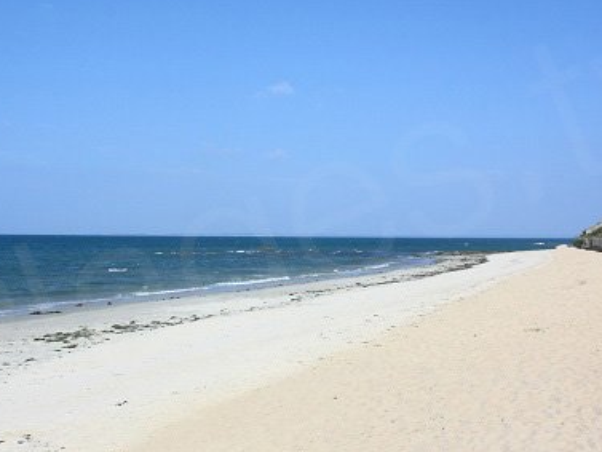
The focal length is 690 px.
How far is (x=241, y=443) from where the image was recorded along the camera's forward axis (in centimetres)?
771

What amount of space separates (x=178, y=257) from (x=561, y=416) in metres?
74.3

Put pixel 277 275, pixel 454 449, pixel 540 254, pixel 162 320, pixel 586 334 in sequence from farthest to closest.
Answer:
pixel 540 254, pixel 277 275, pixel 162 320, pixel 586 334, pixel 454 449

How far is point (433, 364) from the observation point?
1138 centimetres

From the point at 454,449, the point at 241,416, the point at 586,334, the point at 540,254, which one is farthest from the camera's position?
the point at 540,254

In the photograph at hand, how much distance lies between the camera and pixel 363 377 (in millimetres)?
10749

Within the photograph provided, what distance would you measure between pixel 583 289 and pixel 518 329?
30.8ft

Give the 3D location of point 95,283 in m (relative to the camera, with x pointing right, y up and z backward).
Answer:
(-11.96, -3.36, -40.41)

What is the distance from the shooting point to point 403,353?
12.7 meters

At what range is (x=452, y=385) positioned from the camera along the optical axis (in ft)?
31.9

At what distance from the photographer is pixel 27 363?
14835 mm

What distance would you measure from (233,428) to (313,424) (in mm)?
977

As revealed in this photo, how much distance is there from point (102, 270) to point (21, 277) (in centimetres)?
774

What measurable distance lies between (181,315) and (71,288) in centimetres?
1635

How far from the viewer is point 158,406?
10.1 m

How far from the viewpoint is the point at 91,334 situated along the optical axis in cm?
1903

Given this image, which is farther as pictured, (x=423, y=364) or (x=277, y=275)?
(x=277, y=275)

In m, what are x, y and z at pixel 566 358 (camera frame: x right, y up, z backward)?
(4.36, -2.18, -11.10)

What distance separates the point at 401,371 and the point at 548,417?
3551 millimetres

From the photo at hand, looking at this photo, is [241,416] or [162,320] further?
[162,320]

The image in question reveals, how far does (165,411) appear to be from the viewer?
9.73 m

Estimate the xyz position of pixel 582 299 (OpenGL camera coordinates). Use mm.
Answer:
(8224, -2154, -19771)

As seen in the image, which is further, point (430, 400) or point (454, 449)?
point (430, 400)
